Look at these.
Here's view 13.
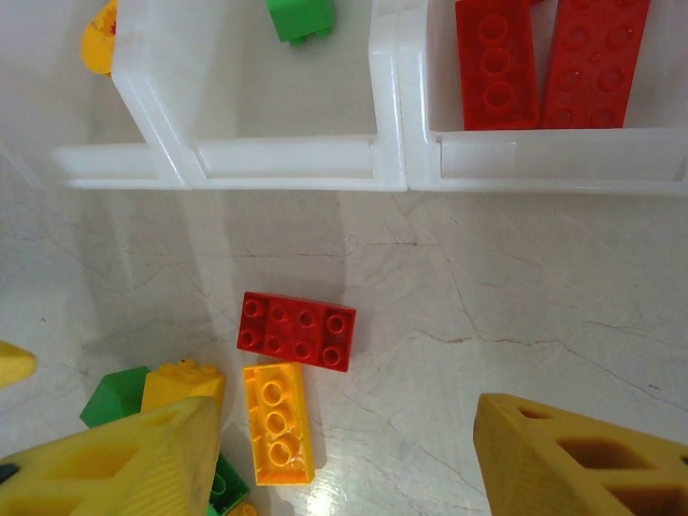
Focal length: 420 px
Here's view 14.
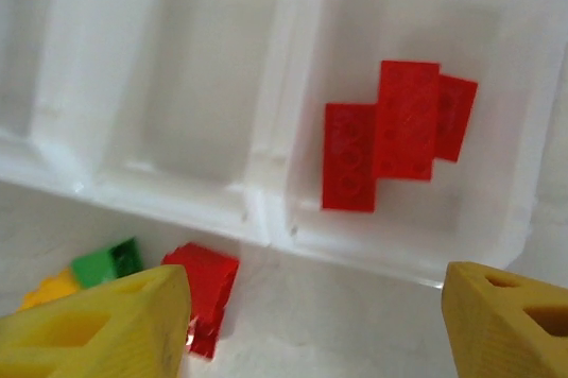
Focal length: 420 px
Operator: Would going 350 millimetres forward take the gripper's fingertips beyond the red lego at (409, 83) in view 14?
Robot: yep
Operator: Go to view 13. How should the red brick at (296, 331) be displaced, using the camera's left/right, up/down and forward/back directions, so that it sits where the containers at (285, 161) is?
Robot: 4 millimetres left / 85 millimetres up / 15 millimetres back
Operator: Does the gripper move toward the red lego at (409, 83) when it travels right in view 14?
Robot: yep
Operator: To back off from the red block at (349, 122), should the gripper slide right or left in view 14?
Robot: left
